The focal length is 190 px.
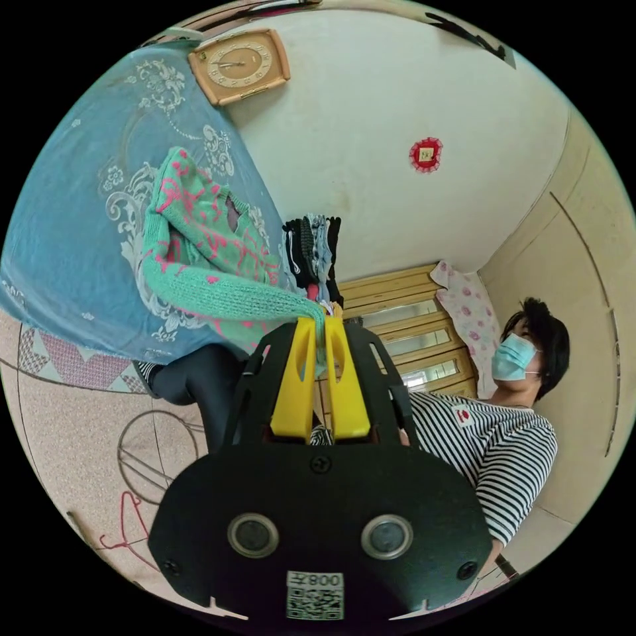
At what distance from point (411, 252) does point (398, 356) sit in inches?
62.39

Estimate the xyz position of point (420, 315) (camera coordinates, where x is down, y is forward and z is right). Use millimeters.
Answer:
(-139, 2681, 1571)

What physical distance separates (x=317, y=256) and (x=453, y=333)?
2.426 meters

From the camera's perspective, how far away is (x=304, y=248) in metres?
1.491

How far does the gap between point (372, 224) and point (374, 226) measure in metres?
0.056

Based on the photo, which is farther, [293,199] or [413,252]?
[413,252]

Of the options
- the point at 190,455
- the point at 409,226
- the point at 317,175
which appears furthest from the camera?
the point at 409,226

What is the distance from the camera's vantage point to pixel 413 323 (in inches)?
105.48

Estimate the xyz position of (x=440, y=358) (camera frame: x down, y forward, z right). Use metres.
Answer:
(0.531, 2.466, 1.827)

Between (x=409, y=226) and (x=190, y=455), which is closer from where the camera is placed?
(x=190, y=455)

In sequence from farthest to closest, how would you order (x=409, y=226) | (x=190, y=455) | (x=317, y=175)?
(x=409, y=226)
(x=317, y=175)
(x=190, y=455)

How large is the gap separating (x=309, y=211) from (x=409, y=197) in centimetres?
107.1

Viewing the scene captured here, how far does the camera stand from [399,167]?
1.215 meters

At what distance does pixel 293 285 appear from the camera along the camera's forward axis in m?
1.681

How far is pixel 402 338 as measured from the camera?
105.38 inches

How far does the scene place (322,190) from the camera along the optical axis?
1430 millimetres

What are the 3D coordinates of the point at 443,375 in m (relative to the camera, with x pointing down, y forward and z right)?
(0.782, 2.404, 1.872)

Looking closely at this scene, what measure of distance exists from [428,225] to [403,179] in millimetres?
857

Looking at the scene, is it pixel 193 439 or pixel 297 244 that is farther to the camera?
pixel 297 244

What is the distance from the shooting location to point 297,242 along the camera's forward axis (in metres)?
1.529

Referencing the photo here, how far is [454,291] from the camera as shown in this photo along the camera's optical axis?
8.383ft

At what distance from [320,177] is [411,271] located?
219.8 cm

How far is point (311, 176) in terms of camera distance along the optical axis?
1278 millimetres
